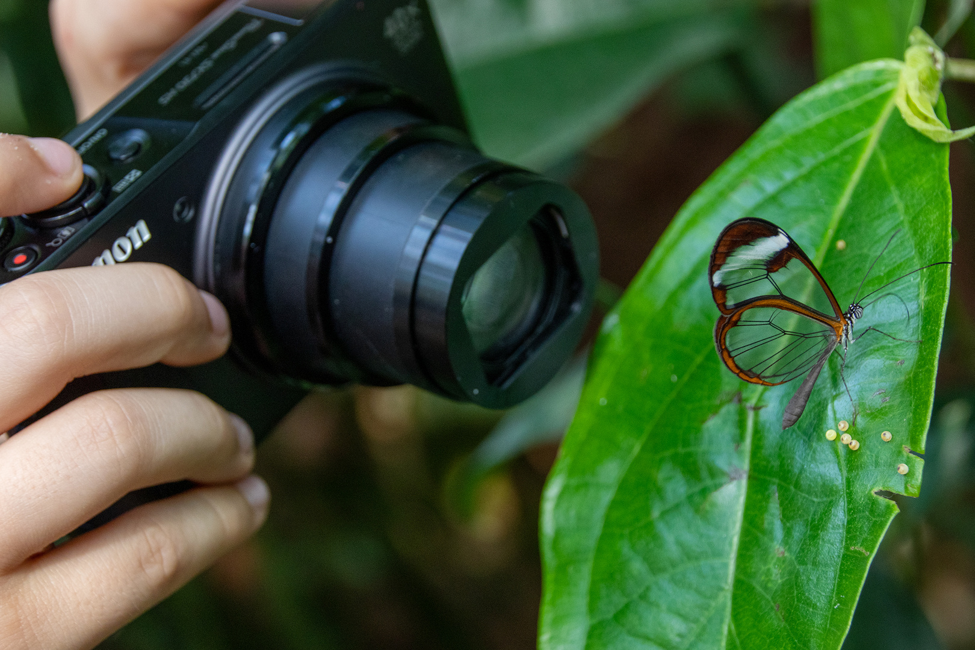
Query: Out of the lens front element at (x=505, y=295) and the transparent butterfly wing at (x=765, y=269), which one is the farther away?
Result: the lens front element
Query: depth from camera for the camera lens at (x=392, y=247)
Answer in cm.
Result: approximately 18.7 cm
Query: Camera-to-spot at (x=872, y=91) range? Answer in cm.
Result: approximately 18.1 cm
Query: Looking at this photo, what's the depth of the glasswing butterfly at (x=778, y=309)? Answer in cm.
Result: approximately 17.4 cm
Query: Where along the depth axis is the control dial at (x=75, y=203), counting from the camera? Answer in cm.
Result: approximately 18.2 cm
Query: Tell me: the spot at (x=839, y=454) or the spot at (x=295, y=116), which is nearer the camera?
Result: the spot at (x=839, y=454)
